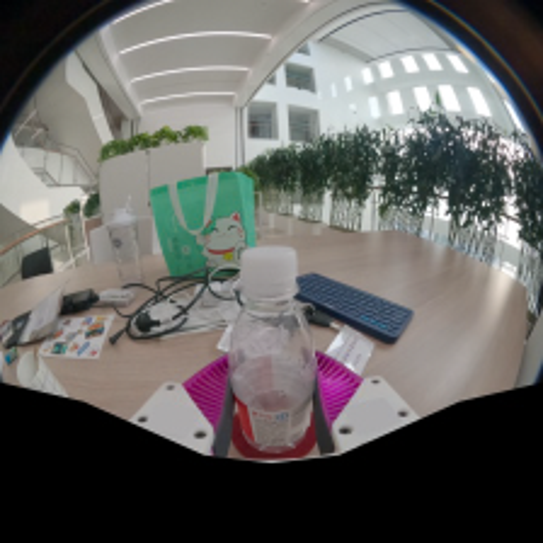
Operator: Am I right that the dark blue keyboard is closer to the camera than the spot at pixel column 136, row 212, or not?
Robot: yes
Operator: The spot at pixel column 112, row 221 from the green bag at column 204, row 214, distance? (Unit: mm)
Robot: 242
Operator: How far is the spot at pixel column 309, row 439 located from the spot at pixel column 103, row 197? (Unit: mm)
Robot: 3235
Operator: What is the distance between the camera and the spot at pixel column 345, row 168? (Unit: mm)
Robot: 2539
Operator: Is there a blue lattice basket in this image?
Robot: no
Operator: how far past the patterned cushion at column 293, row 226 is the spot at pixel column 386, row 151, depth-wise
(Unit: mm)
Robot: no patterned cushion visible
